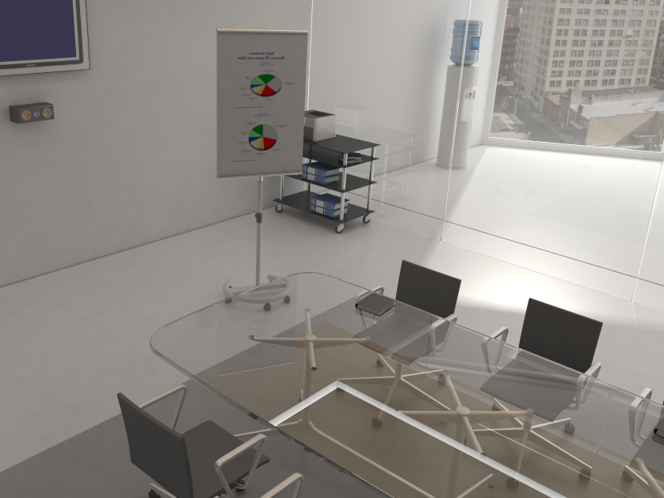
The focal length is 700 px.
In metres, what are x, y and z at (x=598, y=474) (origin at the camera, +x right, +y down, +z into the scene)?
(1.04, 0.87, 2.77)

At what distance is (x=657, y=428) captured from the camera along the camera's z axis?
3026 millimetres

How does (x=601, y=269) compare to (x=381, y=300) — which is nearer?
(x=381, y=300)

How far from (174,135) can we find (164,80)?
0.53m

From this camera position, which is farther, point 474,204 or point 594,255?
point 474,204

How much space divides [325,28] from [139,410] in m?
5.44

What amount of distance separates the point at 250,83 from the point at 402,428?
9.52ft

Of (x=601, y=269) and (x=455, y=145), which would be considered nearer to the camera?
(x=601, y=269)

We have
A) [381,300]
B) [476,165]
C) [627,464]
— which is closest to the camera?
[627,464]

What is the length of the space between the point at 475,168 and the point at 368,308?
3119mm

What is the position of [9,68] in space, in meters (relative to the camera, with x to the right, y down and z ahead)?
(-2.36, -1.32, 5.08)

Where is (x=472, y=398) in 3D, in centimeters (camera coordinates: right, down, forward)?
(64, 67, 321)

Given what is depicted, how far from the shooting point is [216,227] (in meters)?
7.09

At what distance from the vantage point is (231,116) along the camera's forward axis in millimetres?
4990

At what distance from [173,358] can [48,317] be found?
223 cm

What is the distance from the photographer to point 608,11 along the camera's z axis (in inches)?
217

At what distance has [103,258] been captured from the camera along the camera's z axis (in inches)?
245

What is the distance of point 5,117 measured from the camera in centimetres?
521

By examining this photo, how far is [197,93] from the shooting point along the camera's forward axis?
21.5 feet

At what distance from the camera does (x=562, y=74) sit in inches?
231

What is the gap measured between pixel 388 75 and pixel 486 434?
474 cm

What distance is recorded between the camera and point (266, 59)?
4940 mm

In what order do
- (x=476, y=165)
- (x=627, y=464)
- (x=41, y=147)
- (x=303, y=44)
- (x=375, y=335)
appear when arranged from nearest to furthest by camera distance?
(x=627, y=464) < (x=375, y=335) < (x=303, y=44) < (x=41, y=147) < (x=476, y=165)
